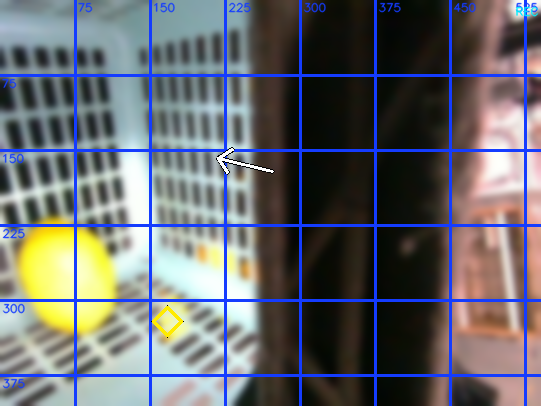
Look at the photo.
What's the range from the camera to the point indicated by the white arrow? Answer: Around 29.4 centimetres
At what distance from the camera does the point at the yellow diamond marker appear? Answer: Around 30.9 centimetres
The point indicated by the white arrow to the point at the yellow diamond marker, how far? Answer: Around 13.2 centimetres
